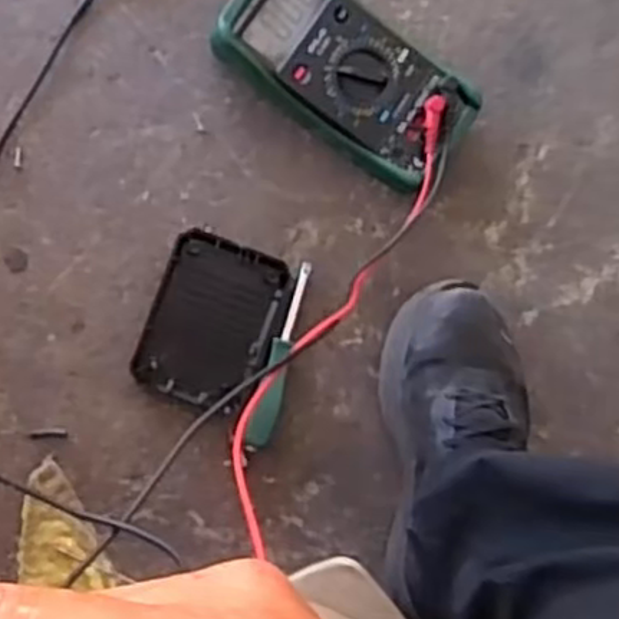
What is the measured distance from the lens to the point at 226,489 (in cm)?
72.9

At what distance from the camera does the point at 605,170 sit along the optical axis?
0.793 meters

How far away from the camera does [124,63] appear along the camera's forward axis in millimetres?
719

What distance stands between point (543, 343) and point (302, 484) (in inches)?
8.84

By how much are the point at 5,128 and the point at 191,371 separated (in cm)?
23.5

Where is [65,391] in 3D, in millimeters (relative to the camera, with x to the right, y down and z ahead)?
(-188, 63, 707)

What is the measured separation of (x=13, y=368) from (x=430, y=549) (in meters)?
0.334

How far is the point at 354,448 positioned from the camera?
2.446 ft

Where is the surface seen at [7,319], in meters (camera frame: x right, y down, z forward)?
(-0.231, 0.008, 0.700)

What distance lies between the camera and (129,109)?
721mm

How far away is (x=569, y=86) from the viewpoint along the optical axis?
2.593 feet

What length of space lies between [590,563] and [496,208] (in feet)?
1.217

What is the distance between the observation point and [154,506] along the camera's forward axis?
717 millimetres

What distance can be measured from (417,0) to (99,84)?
26.2 centimetres

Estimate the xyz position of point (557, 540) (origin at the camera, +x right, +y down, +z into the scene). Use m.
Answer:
(0.143, 0.135, 0.562)

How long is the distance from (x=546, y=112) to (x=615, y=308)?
16.7cm

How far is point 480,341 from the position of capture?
0.712m

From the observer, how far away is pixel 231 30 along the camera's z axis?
0.686 metres
